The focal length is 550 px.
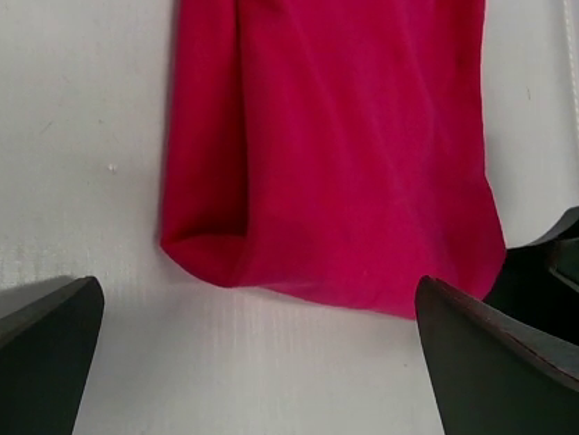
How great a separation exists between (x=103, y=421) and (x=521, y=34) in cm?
43.8

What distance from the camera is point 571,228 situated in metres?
0.323

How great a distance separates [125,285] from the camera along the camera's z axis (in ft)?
0.512

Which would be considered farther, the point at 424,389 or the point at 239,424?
the point at 424,389

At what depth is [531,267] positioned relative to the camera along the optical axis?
0.982ft

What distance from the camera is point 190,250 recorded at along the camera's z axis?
0.166 meters

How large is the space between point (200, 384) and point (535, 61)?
1.380 ft

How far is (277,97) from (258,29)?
25mm

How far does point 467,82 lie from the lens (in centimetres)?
30.7

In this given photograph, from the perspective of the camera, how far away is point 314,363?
0.212 meters

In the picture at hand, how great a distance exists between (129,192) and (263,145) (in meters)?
0.044

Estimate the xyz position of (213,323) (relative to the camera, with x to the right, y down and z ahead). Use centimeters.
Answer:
(-2.5, 3.5, 17.8)

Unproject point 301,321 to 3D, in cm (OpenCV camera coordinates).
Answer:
(0.5, 4.0, 21.0)

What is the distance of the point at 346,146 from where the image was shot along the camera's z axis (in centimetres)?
19.8

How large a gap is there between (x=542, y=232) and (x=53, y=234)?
1.267 ft

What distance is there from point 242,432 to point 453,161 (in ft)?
0.590

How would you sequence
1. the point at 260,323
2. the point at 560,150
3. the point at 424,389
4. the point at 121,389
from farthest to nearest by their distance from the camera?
the point at 560,150, the point at 424,389, the point at 260,323, the point at 121,389

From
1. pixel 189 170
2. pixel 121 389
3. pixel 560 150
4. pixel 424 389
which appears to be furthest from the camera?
pixel 560 150

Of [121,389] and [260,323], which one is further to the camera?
[260,323]

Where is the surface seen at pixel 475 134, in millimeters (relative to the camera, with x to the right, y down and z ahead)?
(102, -45, 305)

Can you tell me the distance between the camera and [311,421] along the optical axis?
207 mm

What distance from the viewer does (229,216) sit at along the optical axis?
0.177 meters
